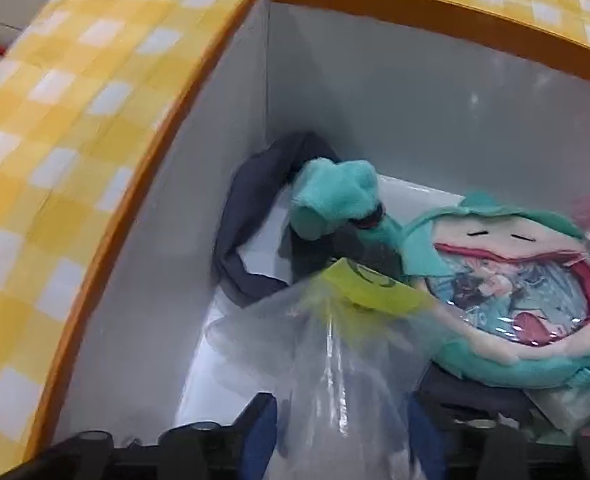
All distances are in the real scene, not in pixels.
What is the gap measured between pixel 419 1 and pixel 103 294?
151 mm

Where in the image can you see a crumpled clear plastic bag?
[335,374]

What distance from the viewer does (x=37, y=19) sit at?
357 millimetres

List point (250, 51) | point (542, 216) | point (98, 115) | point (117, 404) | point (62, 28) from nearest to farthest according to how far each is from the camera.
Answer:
point (117, 404)
point (250, 51)
point (542, 216)
point (98, 115)
point (62, 28)

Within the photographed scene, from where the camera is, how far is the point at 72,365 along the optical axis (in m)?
0.101

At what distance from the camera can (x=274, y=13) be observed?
194 mm

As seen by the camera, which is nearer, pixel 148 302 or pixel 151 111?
pixel 148 302

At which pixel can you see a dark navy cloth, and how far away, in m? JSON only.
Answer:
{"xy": [247, 211], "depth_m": 0.219}

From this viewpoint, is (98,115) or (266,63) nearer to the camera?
(266,63)

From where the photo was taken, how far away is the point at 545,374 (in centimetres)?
15.8

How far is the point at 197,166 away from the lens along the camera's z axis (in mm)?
164

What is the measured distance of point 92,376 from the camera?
11.0 cm

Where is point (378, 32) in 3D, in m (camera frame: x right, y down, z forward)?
(0.032, -0.084, 0.191)

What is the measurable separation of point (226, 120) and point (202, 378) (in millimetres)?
104

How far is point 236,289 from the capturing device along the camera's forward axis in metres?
0.216

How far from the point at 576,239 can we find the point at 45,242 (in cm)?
25.5

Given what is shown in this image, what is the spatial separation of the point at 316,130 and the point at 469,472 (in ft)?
0.625

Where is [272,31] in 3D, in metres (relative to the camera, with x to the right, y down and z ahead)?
(-0.011, -0.088, 0.201)

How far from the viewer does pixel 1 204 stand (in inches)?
9.88
